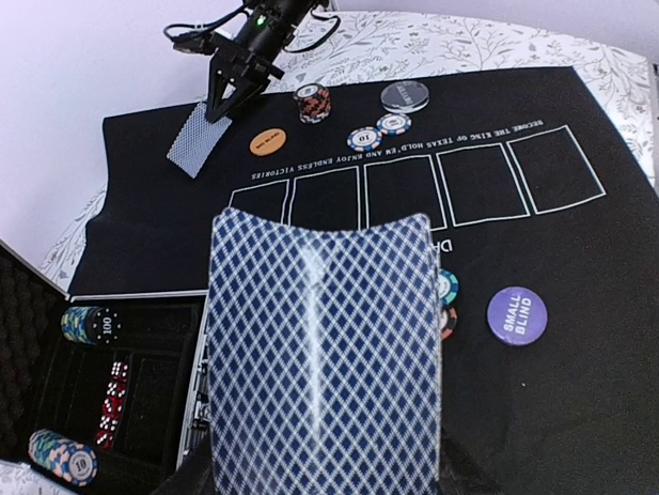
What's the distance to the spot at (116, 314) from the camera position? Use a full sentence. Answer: In camera coordinates, the spot at (116, 314) has a depth of 326 mm.
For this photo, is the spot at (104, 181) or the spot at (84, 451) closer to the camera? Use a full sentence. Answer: Of the spot at (104, 181) and the spot at (84, 451), the shallower in depth is the spot at (84, 451).
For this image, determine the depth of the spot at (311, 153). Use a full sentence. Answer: From the lens, the spot at (311, 153) is about 408 mm away.
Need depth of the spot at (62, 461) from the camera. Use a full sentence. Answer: Looking through the camera, the spot at (62, 461) is about 219 mm away.
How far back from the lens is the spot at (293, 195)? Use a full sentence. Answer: The depth of the spot at (293, 195) is 376 mm.
